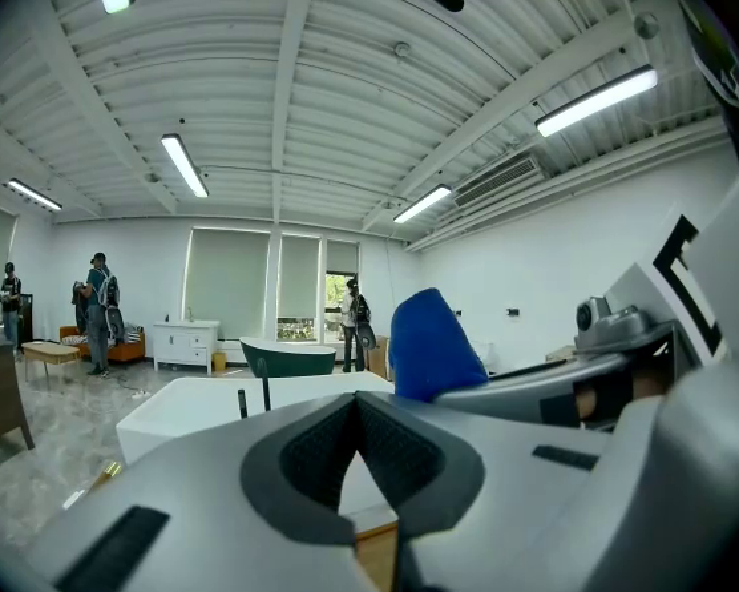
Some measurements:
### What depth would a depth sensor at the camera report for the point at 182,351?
222 cm

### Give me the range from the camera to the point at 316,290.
385 cm

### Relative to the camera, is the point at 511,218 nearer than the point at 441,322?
no

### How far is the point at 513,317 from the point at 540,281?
65 cm

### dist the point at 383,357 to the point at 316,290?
182 cm

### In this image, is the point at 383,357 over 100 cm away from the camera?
yes

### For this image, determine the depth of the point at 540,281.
236 cm

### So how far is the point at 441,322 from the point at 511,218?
352 cm

